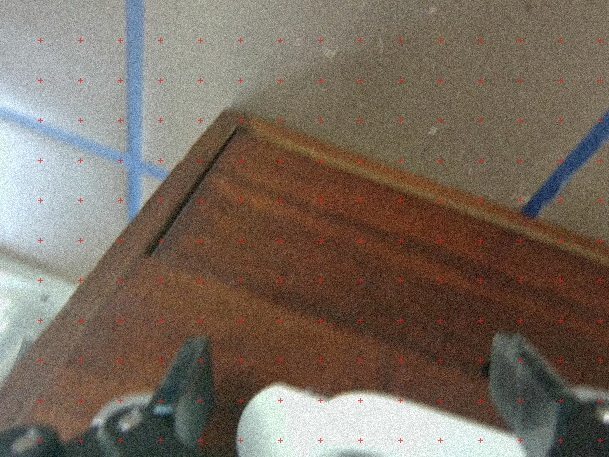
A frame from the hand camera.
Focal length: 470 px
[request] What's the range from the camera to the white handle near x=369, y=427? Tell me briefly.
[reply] Around 17.2 cm.
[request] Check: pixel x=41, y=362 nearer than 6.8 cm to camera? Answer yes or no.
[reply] No
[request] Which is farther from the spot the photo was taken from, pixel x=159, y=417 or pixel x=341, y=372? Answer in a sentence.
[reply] My answer is pixel x=341, y=372.
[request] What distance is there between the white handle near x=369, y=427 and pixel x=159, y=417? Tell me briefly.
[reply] About 9.5 cm apart.
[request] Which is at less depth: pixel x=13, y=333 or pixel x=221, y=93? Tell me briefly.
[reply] Pixel x=221, y=93, I think.
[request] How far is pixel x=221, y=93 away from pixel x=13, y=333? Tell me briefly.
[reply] 37.8 cm
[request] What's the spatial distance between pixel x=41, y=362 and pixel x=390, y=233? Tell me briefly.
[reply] About 15.2 cm.
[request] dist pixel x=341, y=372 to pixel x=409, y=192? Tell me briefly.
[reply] Around 11.8 cm.
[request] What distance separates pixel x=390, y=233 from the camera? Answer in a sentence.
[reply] The camera is 22.7 cm from pixel x=390, y=233.
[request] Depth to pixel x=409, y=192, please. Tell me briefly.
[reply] 25.1 cm or so.
